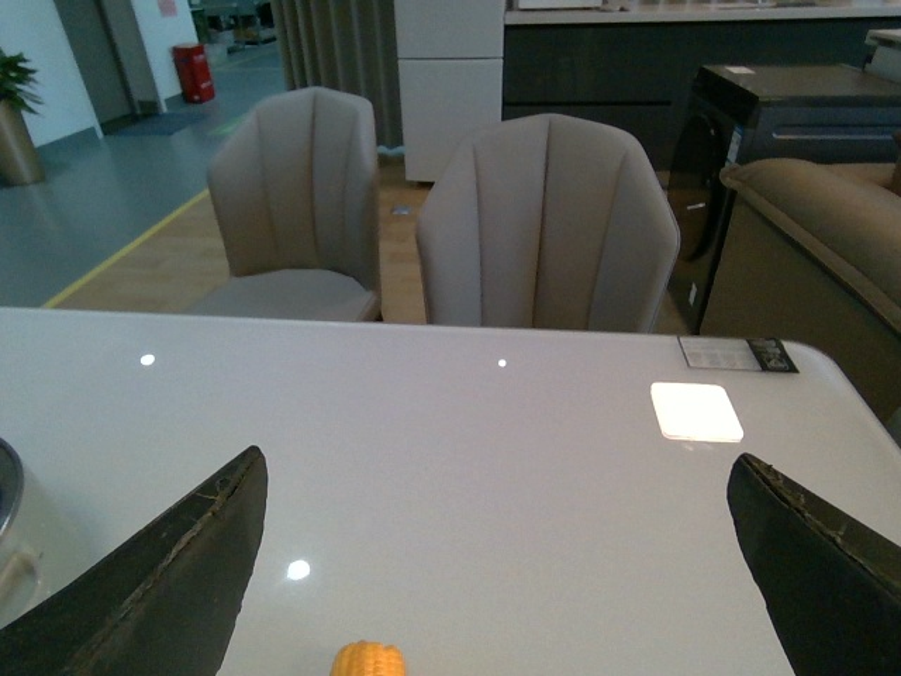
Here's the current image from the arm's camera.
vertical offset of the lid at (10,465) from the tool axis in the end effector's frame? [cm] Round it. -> The up/down offset of the lid at (10,465) from the tool axis, in the gripper's own frame, is 19 cm down.
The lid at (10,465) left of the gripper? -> Yes.
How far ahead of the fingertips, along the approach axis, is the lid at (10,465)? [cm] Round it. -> Depth-wise, along the approach, the lid at (10,465) lies in front of the fingers by 21 cm.
